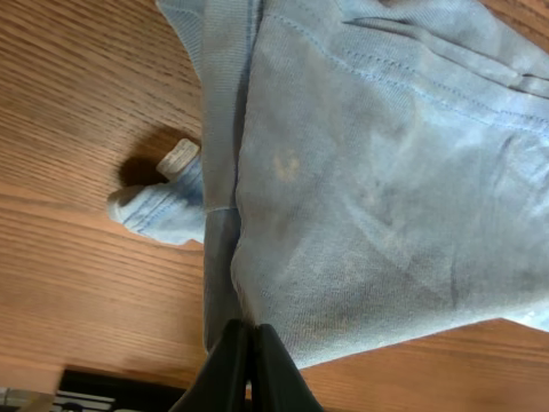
Guess how far the surface at x=105, y=147 is from the lens. Answer in centimeters. Reply in plain English. Answer: Somewhere near 18.8 centimeters.
From the surface at x=487, y=145, how far is the surface at x=456, y=350? Answer in centimeters. Reply in plain English. Answer: Roughly 24.0 centimeters.
Straight-line distance, the surface at x=493, y=255 to the surface at x=108, y=300? Answer in centimeters. Reply in plain English. Answer: ~26.9 centimeters
How much distance separates the camera from the surface at x=487, y=145? Answer in centimeters. Reply in plain English. Answer: I'd estimate 21.0 centimeters.
What distance is the surface at x=456, y=350 from the camera at? Answer in centimeters. Reply in plain English. Answer: It's about 36.7 centimeters away.
What distance separates the surface at x=420, y=16 from the camera? Answer in centimeters. Reply in plain English. Answer: Roughly 16.4 centimeters.
Going by depth from the camera, is the surface at x=493, y=255 the nearer one relative to the surface at x=109, y=161? Answer: no
